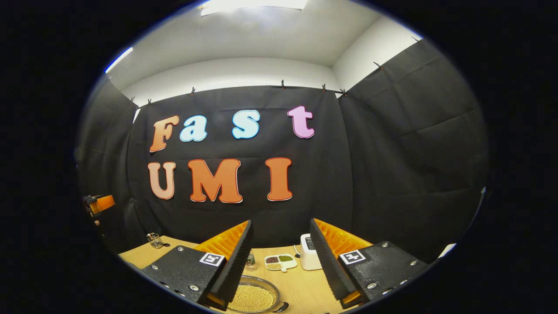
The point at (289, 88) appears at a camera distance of 42 in.
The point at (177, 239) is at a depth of 28 in.
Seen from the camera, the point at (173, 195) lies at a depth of 30 in.
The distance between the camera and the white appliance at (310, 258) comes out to 17 in.
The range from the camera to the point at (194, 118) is 36 in.
